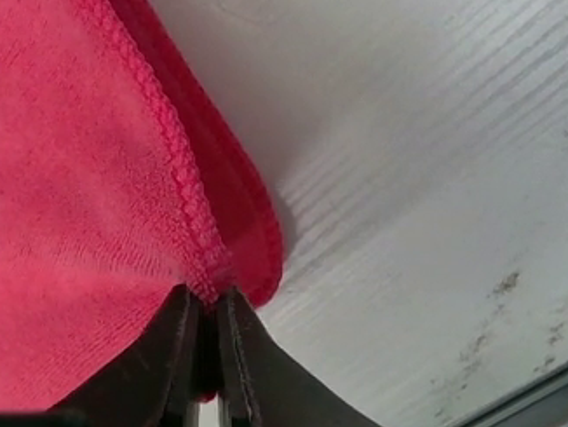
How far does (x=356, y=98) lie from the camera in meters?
0.189

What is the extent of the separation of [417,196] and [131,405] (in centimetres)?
13.1

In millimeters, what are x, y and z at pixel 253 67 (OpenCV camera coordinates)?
(-9, -40, 190)

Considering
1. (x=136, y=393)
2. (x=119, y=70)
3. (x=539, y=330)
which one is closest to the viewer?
(x=136, y=393)

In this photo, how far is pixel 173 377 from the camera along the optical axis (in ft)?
0.302

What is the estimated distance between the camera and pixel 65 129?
188 millimetres

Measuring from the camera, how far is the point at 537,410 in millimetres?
214

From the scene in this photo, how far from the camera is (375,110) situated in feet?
0.621

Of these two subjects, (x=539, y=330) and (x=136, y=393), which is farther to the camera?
(x=539, y=330)

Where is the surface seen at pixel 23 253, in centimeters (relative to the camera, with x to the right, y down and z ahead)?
(-8.2, 1.3, 20.8)

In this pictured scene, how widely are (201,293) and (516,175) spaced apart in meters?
0.092

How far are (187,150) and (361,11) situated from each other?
58 mm

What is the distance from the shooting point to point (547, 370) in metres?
0.211

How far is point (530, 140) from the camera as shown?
0.610 feet

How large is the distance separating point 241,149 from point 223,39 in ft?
0.102

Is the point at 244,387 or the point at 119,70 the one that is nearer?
the point at 244,387

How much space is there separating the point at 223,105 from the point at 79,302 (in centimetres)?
7.5

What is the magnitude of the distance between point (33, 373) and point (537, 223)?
6.47 inches

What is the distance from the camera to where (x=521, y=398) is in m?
0.215

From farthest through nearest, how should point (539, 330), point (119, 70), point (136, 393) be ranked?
point (539, 330)
point (119, 70)
point (136, 393)

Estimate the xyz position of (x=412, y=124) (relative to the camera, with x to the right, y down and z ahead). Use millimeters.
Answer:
(34, -24, 189)

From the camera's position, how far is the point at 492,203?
194mm

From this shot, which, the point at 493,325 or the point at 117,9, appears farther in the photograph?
the point at 493,325
